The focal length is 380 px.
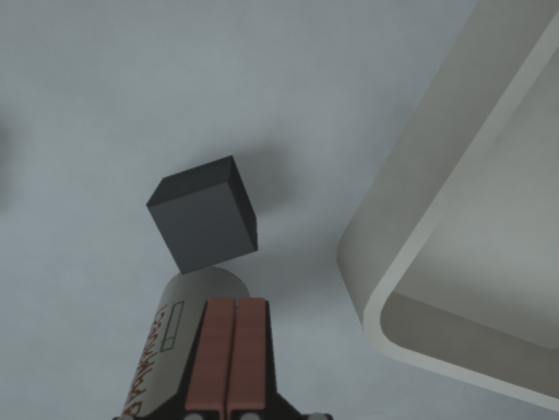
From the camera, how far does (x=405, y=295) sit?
237 millimetres

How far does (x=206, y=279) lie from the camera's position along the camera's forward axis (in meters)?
0.20

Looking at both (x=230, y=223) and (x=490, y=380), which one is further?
(x=490, y=380)

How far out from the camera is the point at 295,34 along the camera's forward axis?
0.17 meters

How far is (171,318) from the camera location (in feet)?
0.58

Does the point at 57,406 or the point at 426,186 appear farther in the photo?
the point at 57,406

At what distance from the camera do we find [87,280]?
21.8 centimetres

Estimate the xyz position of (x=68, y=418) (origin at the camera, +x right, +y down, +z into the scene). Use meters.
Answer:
(-0.147, 0.144, 0.261)

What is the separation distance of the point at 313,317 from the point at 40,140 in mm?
182

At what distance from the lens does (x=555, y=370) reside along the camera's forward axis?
0.780 feet

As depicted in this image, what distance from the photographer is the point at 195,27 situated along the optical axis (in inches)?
6.69

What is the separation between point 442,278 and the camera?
0.765 ft

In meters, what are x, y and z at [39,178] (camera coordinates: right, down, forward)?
(-0.122, -0.016, 0.192)

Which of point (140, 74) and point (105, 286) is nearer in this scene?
point (140, 74)

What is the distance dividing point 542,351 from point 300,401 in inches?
6.66

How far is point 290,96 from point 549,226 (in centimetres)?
17.3

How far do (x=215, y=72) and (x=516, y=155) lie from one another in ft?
0.54
